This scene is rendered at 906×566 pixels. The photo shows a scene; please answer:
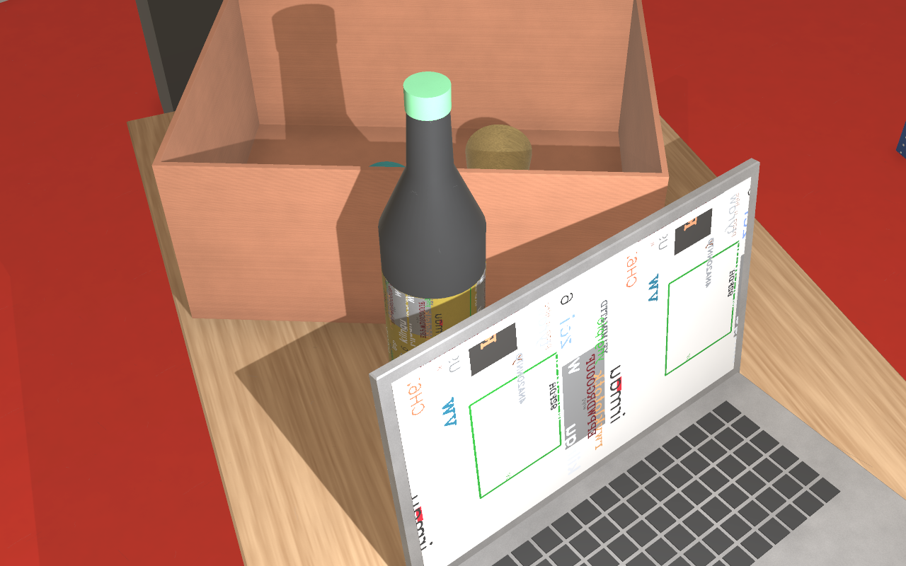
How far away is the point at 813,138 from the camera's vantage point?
2.618 metres

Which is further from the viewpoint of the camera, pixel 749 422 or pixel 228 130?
pixel 228 130

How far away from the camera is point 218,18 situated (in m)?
0.976

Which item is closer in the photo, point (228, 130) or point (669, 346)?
point (669, 346)

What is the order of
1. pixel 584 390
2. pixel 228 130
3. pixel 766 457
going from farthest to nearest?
pixel 228 130
pixel 766 457
pixel 584 390

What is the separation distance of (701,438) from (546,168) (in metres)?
0.372

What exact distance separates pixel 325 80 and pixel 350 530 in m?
0.518

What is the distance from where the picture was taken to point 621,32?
104.0 cm

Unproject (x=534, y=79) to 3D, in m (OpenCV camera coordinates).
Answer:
(0.084, -0.212, 1.082)

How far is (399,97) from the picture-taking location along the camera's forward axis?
43.56 inches

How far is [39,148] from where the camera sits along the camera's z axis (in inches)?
103.59

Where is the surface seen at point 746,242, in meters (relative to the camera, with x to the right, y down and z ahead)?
(0.218, -0.030, 0.775)

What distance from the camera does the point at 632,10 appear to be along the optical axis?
1020mm

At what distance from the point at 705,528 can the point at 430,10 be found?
1.865 feet

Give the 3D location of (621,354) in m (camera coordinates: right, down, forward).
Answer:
(0.120, 0.051, 0.739)

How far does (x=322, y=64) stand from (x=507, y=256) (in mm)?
355

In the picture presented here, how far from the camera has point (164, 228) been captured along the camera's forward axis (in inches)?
40.14

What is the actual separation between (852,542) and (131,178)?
2134 millimetres

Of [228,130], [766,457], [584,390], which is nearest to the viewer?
[584,390]

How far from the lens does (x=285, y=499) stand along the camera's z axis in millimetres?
788

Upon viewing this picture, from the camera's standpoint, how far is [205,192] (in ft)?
2.717

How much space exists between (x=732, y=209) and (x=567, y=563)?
10.88 inches

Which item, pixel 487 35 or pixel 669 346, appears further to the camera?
pixel 487 35
